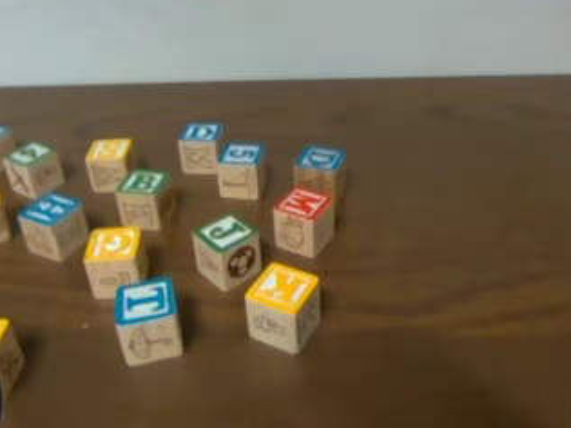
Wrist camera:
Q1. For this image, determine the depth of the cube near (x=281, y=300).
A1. 30.1 centimeters

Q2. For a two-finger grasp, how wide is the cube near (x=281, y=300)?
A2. 4.3 centimeters

